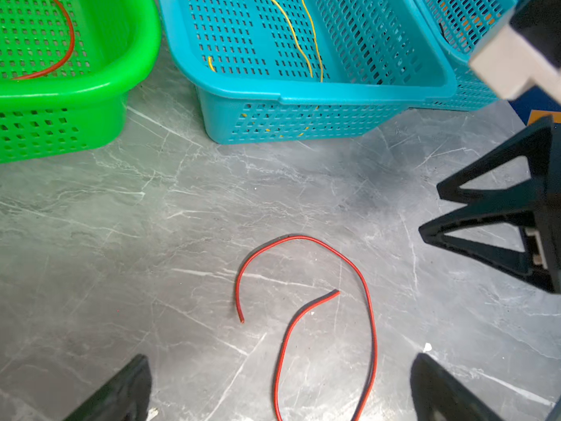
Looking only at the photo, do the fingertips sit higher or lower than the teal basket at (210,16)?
lower
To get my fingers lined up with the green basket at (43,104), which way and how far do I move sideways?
12.1 cm to the left
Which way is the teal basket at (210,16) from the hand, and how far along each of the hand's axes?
8.8 cm to the left / 14.5 cm up / 33.1 cm forward
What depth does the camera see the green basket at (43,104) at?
13.5 cm
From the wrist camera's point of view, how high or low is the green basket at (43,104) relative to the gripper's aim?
7.5 cm up
